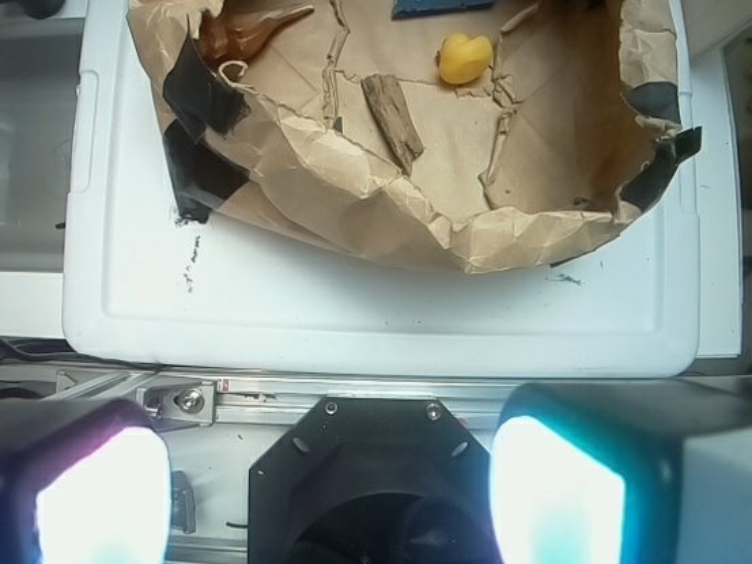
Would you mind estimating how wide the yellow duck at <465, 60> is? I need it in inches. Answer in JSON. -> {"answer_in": 1.3}
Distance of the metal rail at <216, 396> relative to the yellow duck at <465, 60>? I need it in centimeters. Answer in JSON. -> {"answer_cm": 25.6}
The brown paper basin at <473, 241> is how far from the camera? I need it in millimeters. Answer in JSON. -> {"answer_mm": 168}
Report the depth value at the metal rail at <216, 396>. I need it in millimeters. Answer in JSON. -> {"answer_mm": 281}
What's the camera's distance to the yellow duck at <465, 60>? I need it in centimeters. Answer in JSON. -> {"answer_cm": 26.4}
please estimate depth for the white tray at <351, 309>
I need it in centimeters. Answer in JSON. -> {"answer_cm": 27.9}
